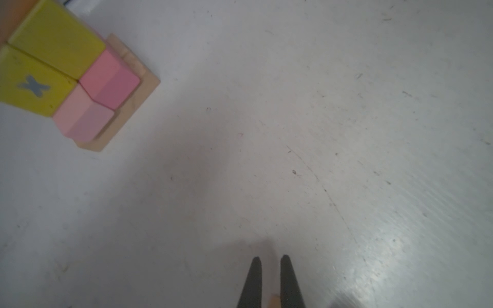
Compare the depth of the point at (461, 255) and the point at (127, 192); which is closer to the camera?
=> the point at (461, 255)
What's the depth to the point at (116, 242)?
=> 13.0 cm
Between the point at (127, 192) and the point at (184, 220), how far is it?
=> 5.4 cm
How far are the point at (297, 267) and the point at (392, 36) from each other?
=> 15.3 cm
